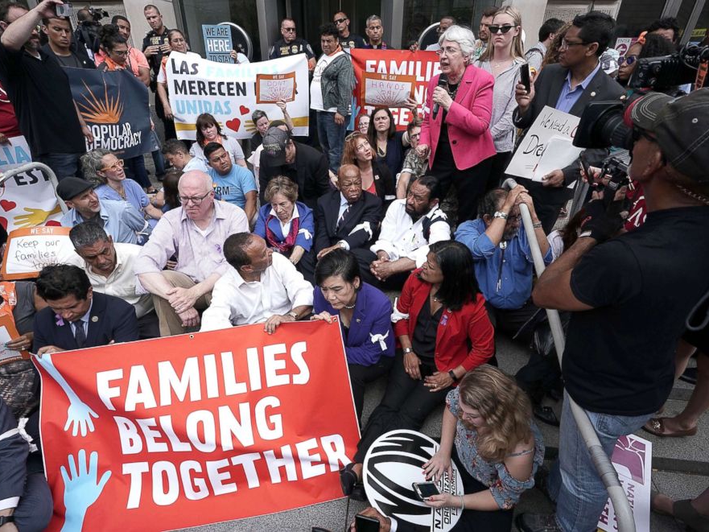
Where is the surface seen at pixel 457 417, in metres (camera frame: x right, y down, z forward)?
(0.56, 0.82, 2.25)

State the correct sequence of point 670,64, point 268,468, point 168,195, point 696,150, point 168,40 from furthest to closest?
1. point 168,40
2. point 168,195
3. point 268,468
4. point 670,64
5. point 696,150

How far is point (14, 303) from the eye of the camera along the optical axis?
289cm

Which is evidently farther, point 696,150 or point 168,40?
point 168,40

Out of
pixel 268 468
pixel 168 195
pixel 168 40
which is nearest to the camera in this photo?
pixel 268 468

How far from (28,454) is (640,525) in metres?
3.31

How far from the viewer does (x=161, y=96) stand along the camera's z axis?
659cm

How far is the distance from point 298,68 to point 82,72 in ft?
9.34

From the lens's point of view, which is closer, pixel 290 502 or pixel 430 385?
pixel 290 502

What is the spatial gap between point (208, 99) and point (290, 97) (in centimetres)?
122

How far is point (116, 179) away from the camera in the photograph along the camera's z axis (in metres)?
4.29

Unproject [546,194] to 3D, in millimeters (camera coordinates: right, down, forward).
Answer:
(1593, -593, 3453)

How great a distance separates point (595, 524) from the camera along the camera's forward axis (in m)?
1.96

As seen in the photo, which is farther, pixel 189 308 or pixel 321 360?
pixel 189 308

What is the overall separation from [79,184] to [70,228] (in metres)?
0.44

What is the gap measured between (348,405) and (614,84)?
9.69 ft

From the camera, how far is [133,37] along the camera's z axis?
368 inches

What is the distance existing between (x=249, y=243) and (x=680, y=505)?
9.69 ft

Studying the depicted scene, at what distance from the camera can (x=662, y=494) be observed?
244 centimetres

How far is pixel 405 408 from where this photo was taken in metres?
2.84

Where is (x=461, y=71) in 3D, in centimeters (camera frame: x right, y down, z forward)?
(91, -165, 354)

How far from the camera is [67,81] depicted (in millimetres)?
4343

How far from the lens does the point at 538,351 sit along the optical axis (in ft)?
9.52
